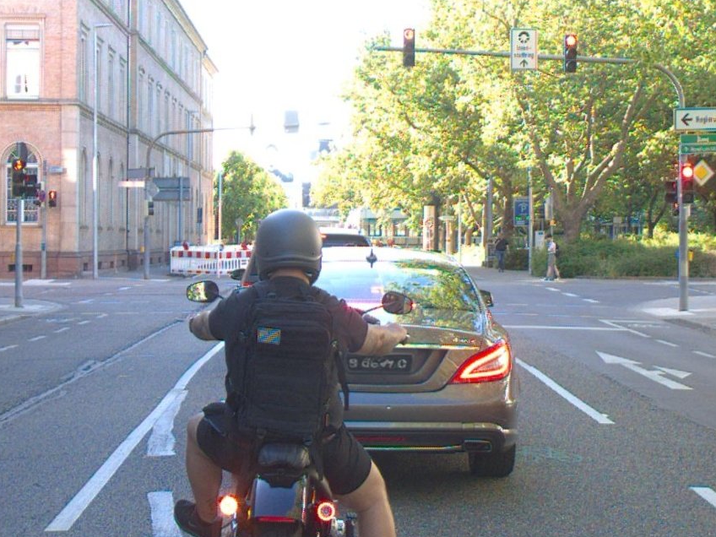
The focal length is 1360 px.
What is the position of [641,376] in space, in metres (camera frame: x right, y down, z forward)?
(3.25, 1.18, 15.69)

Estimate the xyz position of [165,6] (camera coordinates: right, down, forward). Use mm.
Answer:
(-10047, -13052, 70810)

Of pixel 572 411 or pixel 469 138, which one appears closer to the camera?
pixel 572 411

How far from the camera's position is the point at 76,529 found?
7351mm

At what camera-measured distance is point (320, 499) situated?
15.1ft

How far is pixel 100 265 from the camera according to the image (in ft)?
175

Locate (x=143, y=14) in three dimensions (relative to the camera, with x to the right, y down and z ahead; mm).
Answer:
(-9949, -11216, 63040)

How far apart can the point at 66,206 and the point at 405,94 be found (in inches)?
1221

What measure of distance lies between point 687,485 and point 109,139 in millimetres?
48443

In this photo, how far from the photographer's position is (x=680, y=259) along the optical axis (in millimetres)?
52123

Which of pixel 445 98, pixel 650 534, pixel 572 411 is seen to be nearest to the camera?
pixel 650 534

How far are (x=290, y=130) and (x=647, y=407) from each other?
39976mm

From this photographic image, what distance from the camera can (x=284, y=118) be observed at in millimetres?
51616

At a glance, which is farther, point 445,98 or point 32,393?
point 445,98

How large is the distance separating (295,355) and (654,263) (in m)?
49.2

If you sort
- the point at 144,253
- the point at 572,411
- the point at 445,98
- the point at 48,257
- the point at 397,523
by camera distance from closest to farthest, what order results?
the point at 397,523 → the point at 572,411 → the point at 48,257 → the point at 144,253 → the point at 445,98

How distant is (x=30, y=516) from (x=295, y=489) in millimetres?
3416

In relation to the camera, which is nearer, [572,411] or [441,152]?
[572,411]

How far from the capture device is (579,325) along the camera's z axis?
25.0 m

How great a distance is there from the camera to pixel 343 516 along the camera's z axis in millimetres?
4620

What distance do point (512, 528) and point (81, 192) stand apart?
42857mm

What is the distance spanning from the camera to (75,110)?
4797 cm

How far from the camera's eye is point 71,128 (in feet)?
157
